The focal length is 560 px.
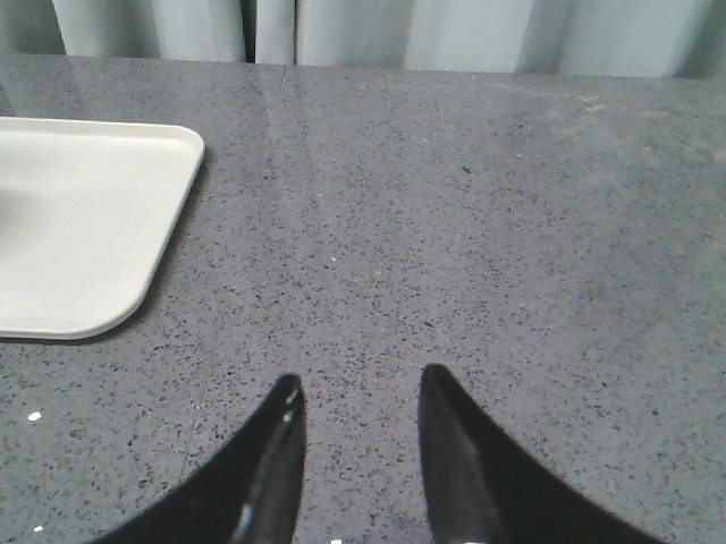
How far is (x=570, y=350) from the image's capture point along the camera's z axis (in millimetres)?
316

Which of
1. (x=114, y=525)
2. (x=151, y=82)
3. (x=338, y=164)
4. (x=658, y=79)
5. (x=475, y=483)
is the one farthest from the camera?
(x=658, y=79)

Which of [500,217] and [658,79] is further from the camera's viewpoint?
[658,79]

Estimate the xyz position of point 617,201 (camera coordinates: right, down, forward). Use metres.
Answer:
(0.195, -0.044, 0.425)

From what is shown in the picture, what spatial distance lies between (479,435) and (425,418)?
1.8cm

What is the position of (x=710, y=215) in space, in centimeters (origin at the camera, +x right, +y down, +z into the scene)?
(25.8, -3.2, 41.4)

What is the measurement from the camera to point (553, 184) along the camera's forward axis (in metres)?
0.44

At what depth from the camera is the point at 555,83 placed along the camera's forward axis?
1.884 ft

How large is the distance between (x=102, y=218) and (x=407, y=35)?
37.0 cm

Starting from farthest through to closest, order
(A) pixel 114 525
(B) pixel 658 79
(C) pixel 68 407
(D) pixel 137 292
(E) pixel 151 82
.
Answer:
(B) pixel 658 79 → (E) pixel 151 82 → (D) pixel 137 292 → (C) pixel 68 407 → (A) pixel 114 525

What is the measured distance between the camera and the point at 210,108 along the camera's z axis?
510mm

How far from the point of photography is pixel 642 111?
534 millimetres

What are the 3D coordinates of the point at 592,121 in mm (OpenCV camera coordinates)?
(214, -126, 516)

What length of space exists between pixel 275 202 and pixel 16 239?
6.64 inches

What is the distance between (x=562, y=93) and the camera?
0.56 metres

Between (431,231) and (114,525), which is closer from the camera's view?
(114,525)

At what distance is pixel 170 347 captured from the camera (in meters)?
0.31

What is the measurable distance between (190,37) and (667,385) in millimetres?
528

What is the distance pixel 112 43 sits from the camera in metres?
0.59

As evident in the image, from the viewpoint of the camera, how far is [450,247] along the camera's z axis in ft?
1.24

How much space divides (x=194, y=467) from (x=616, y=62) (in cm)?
57.6

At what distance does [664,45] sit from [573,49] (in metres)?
0.09

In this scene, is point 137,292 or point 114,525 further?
point 137,292
